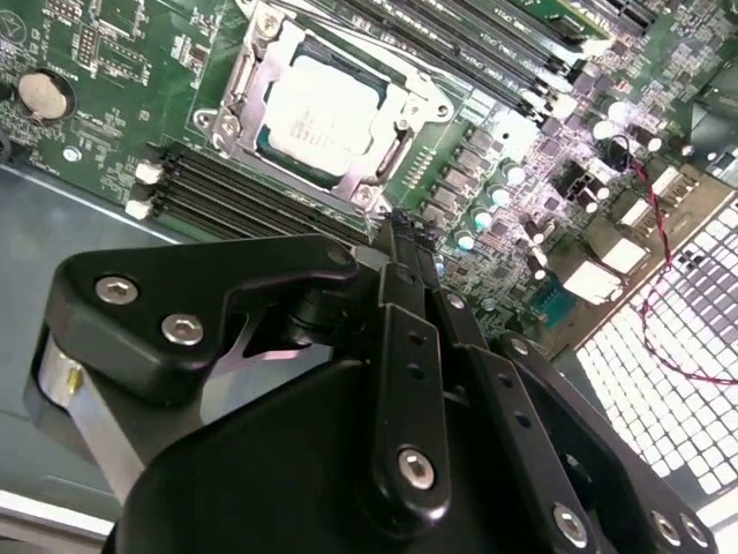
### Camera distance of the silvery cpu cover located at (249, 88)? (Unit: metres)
about 0.197 m

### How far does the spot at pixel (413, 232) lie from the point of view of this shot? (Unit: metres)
about 0.155 m

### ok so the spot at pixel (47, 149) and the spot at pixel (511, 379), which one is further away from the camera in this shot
the spot at pixel (47, 149)

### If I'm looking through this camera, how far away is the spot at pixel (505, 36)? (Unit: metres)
about 0.187 m

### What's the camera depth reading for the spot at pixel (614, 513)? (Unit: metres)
about 0.081 m

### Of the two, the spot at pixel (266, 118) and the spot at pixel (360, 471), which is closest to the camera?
the spot at pixel (360, 471)

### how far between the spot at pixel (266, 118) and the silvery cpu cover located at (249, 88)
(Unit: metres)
about 0.014 m

